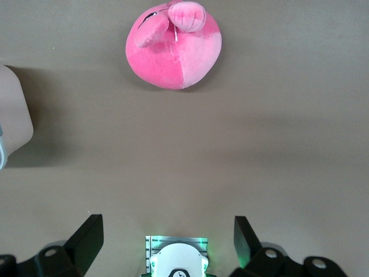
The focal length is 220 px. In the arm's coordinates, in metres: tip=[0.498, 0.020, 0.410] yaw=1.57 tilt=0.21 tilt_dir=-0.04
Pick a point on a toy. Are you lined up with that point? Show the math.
Toy: at (173, 49)
Going straight down, the gripper lands at: (181, 110)
Gap right in the image ≈ -0.008 m
Gap up in the image ≈ 0.131 m
Image right, in the arm's axes = (cos(yaw), sin(yaw)) = (cos(1.57), sin(1.57)) = (0.001, 1.000)
Image up, in the arm's axes = (-sin(yaw), cos(yaw)) = (-1.000, 0.001)
Move = gap right · image right + gap up · image up = -0.008 · (0.001, 1.000) + 0.131 · (-1.000, 0.001) = (-0.131, -0.008) m
Goal = tip + move = (0.498, 0.020) + (-0.131, -0.008) = (0.367, 0.012) m
Distance to move = √((-0.131)² + (-0.008)²) = 0.131 m
Lined up (within 0.02 m)? 0.131 ≥ 0.02, so no
